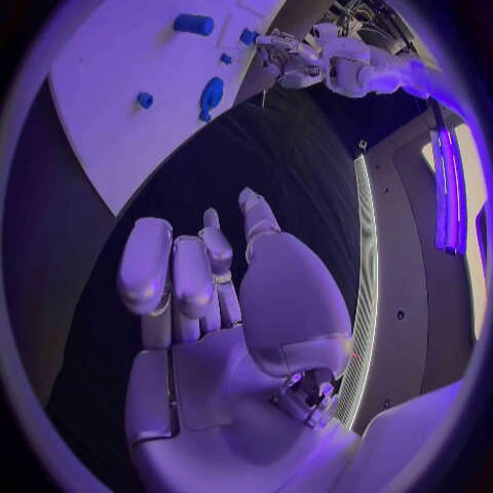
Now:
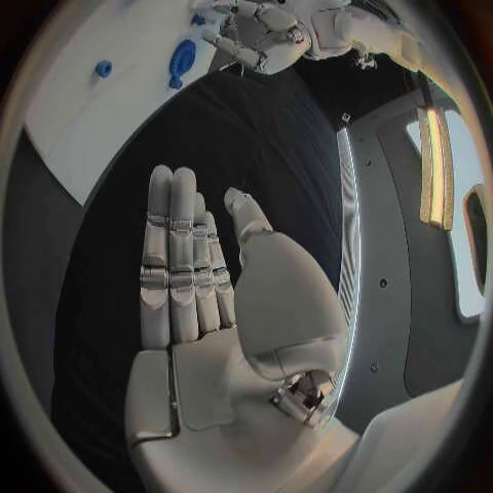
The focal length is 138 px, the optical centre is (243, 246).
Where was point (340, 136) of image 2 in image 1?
[357, 163]
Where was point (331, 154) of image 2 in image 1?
[349, 182]
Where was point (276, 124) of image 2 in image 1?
[296, 154]
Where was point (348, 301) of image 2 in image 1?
[365, 330]
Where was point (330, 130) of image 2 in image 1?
[347, 159]
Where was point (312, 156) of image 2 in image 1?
[330, 185]
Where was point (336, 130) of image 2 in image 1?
[353, 158]
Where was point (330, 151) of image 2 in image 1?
[348, 179]
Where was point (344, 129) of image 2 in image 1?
[361, 157]
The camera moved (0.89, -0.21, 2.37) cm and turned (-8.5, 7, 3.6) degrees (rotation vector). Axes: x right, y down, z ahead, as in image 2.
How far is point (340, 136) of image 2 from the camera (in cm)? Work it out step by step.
In image 1: (357, 163)
Lens distortion: too large to triangulate
Depth ≈ 206.8 cm
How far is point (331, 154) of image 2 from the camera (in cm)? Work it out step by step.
In image 1: (349, 182)
Lens distortion: too large to triangulate
Depth ≈ 173.6 cm
